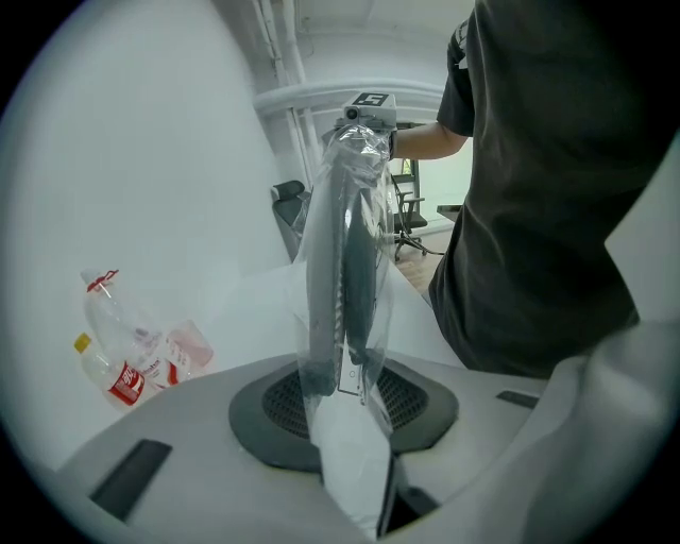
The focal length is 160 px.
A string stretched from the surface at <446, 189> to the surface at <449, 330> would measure 3.00 metres.
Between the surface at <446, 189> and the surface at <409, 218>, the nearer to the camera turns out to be the surface at <409, 218>.
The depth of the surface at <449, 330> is 0.23 metres.
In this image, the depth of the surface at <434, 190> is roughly 2.33 metres.
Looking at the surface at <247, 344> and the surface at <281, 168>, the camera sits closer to the surface at <247, 344>.
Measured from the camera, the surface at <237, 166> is 0.72 metres away.
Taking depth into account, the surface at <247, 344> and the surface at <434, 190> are 3.10 metres apart.
